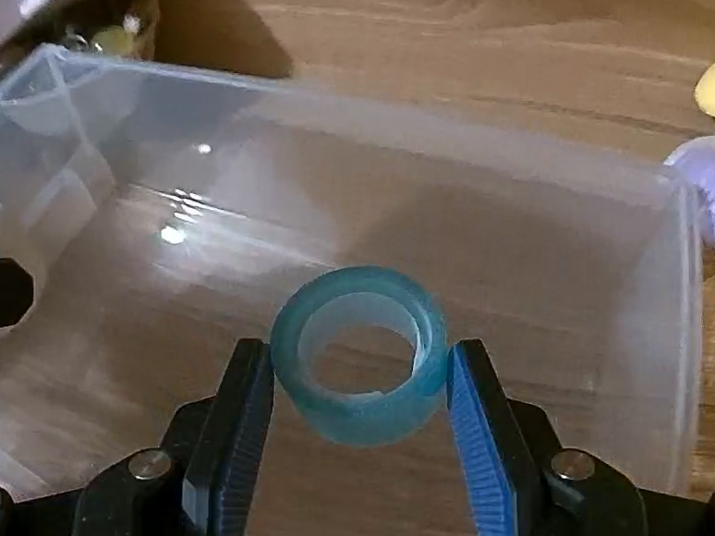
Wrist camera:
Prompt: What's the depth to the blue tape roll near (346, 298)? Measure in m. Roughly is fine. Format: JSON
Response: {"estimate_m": 0.13}

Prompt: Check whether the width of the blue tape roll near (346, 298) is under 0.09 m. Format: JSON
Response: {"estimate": true}

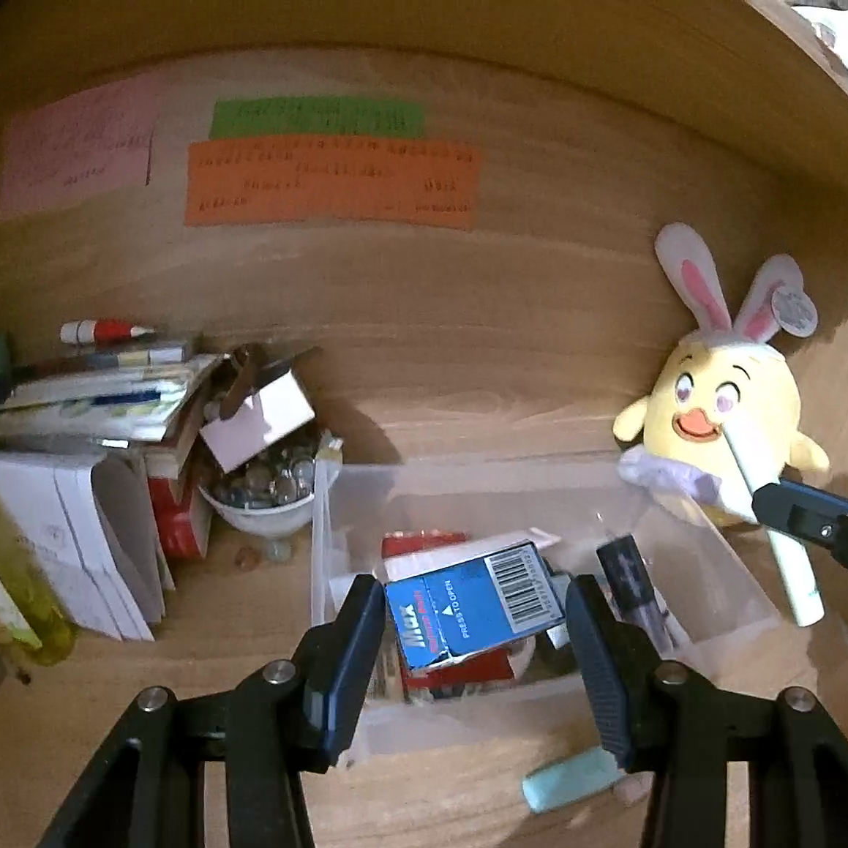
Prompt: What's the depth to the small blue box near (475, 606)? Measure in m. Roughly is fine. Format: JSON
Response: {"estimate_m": 0.12}

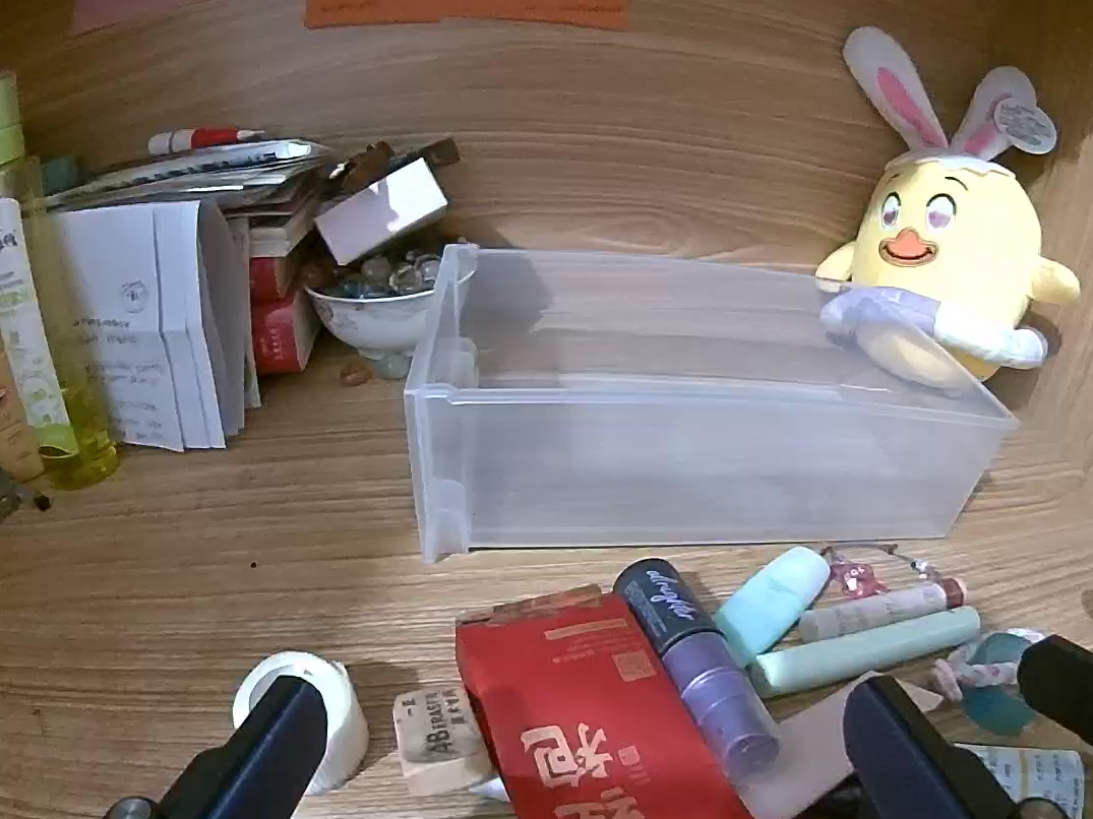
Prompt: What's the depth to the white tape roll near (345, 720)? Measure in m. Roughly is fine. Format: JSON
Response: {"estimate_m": 0.16}

